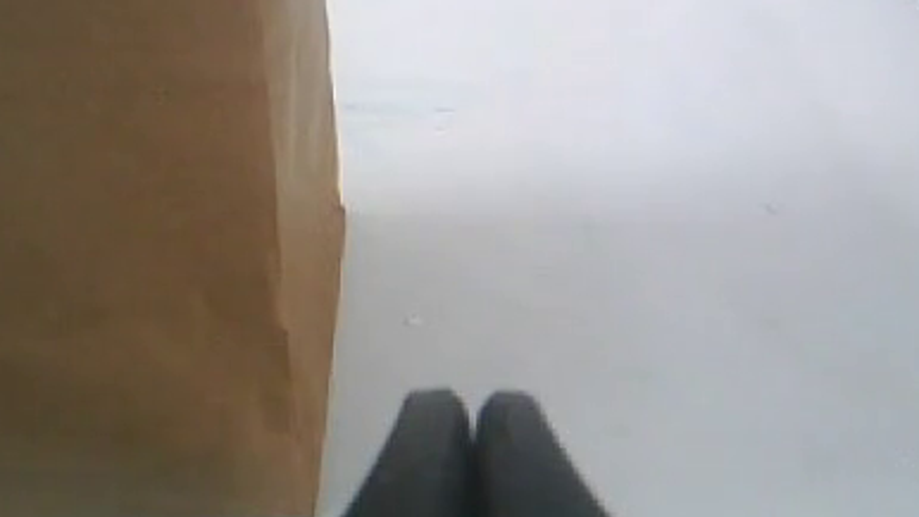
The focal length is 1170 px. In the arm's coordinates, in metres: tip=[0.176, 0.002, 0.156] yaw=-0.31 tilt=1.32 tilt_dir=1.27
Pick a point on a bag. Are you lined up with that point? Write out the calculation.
Bag: at (20, 208)
Spot straight below the gripper: below the picture
Gap right in the picture ≈ -0.100 m
Gap up in the picture ≈ 0.137 m
Picture right, in the arm's axes = (cos(yaw), sin(yaw)) = (cos(-0.31), sin(-0.31)) = (0.952, -0.305)
Picture up, in the arm's axes = (-sin(yaw), cos(yaw)) = (0.305, 0.952)
Move = gap right × picture right + gap up × picture up = -0.100 × (0.952, -0.305) + 0.137 × (0.305, 0.952) = (-0.053, 0.161) m
New position = tip + move = (0.176, 0.002) + (-0.053, 0.161) = (0.123, 0.163) m
Distance to move = √((-0.053)² + 0.161²) = 0.169 m
Lined up (within 0.02 m)? 0.169 ≥ 0.02, so no
